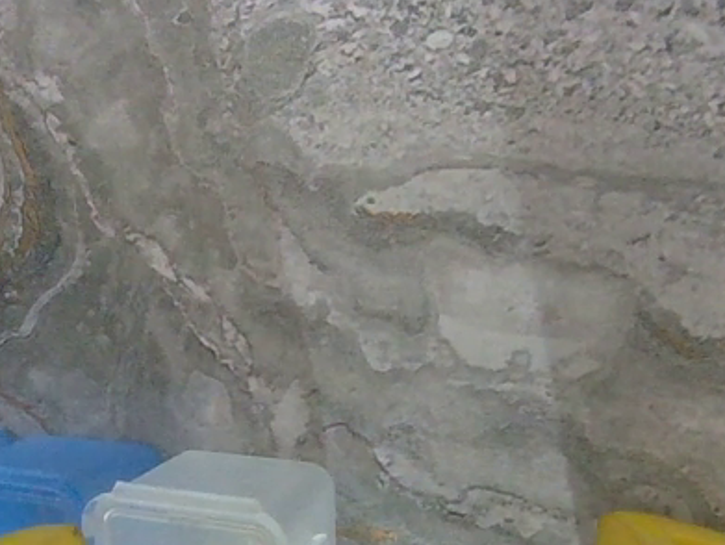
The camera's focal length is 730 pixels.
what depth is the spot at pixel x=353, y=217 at That's 10.2 cm.
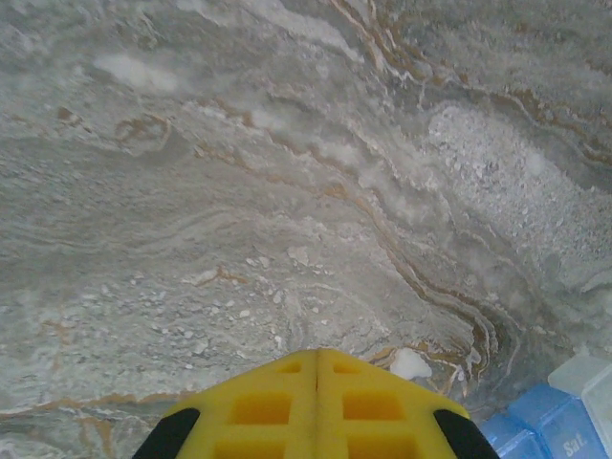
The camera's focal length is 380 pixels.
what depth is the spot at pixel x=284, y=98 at That's 17.1 cm.
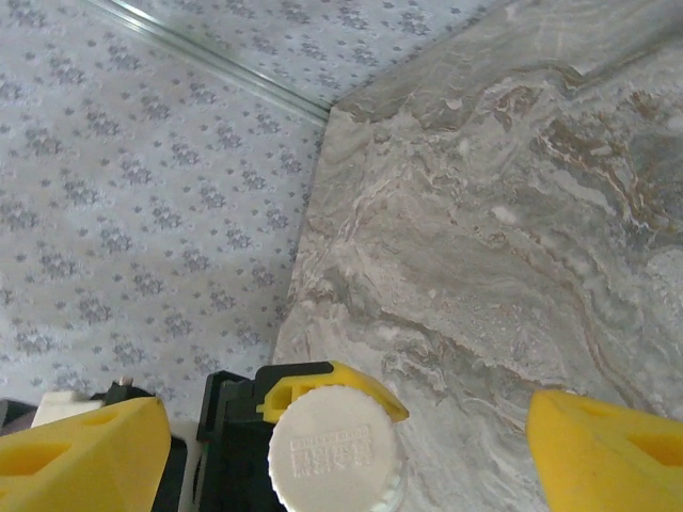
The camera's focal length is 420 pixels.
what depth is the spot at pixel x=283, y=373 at That's 19.8 cm.
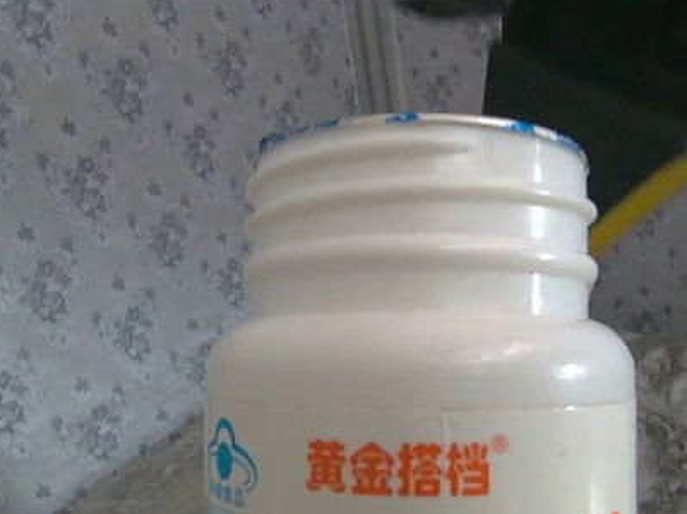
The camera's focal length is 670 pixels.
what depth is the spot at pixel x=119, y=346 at That's 58.3 cm.
